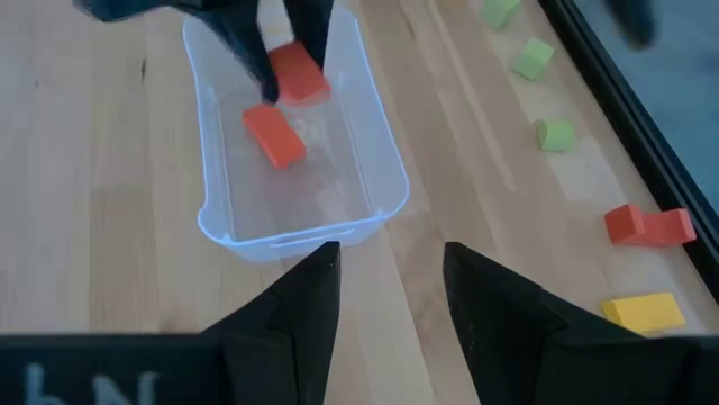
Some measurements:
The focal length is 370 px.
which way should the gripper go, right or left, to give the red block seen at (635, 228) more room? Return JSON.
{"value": "left"}

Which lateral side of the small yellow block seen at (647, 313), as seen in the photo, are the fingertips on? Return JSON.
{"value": "left"}

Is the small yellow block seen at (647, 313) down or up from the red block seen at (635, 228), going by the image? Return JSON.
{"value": "down"}

